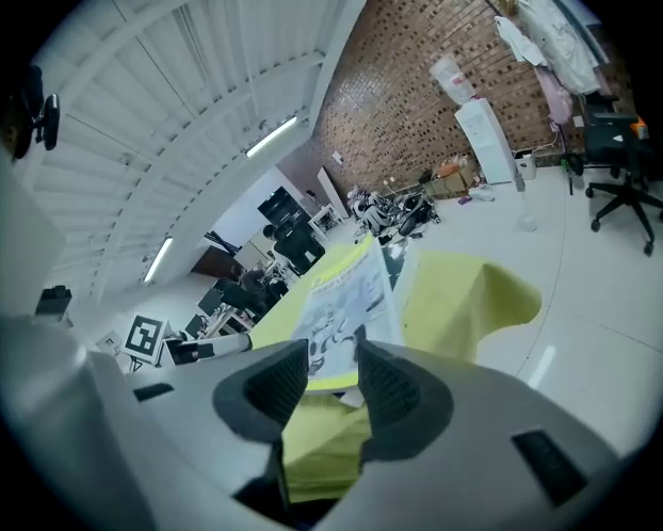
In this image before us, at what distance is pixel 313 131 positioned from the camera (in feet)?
11.18

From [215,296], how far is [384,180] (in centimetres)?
410.3

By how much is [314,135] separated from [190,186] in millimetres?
3168

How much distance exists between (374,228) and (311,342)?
90.68 inches

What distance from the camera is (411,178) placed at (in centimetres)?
242.4

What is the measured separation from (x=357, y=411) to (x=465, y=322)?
0.17 meters

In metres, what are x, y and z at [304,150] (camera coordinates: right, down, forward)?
(-0.870, -3.648, 4.474)

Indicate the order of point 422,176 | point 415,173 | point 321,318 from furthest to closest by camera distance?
point 415,173 > point 422,176 > point 321,318

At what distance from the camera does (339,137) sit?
2.96 metres

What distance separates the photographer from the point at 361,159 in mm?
3034

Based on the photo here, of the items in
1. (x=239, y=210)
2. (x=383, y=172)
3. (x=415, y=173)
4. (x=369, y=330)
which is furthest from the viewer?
(x=239, y=210)

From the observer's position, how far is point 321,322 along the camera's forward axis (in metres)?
0.23

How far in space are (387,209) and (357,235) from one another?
2.545ft

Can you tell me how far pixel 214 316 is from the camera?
2.70m

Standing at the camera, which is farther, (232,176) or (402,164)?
(232,176)

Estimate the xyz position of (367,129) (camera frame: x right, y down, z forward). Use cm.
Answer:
(62.2, -237.7, 229.3)

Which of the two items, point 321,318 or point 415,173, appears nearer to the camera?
point 321,318

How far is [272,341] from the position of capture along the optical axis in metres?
0.43

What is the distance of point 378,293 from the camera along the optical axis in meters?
0.18

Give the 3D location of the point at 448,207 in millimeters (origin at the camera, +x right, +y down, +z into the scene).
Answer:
(1331, -661, 1548)

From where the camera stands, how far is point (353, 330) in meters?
0.17

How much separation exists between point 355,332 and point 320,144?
15.748 feet
